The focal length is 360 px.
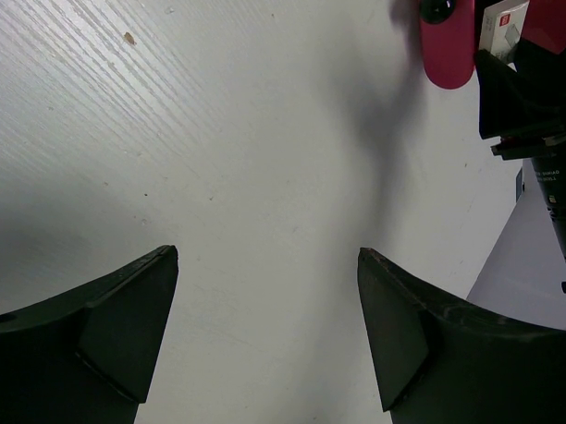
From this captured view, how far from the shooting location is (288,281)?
0.35 m

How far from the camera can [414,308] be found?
85 millimetres

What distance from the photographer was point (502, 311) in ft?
2.68

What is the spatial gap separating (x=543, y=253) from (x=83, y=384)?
100.5 cm

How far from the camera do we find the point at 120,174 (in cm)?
20.9

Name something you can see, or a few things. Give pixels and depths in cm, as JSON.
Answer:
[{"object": "white box", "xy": [503, 21], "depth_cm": 30.6}, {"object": "open drawer", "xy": [448, 44], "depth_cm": 34.4}]

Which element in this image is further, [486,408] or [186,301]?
[186,301]

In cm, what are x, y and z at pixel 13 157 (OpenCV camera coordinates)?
(-13.0, -2.6, 17.1)

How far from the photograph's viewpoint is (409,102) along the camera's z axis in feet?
1.30

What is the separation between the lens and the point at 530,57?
317 mm

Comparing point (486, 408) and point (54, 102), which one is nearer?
point (486, 408)

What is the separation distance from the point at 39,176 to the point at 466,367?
0.658 ft

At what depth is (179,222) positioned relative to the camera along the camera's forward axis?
0.25 metres

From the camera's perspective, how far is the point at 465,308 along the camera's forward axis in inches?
3.31

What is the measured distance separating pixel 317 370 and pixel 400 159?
275 millimetres

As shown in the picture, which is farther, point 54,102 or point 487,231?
point 487,231

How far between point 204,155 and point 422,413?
200 mm

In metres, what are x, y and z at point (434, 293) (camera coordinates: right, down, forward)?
(0.040, 0.021, 0.095)
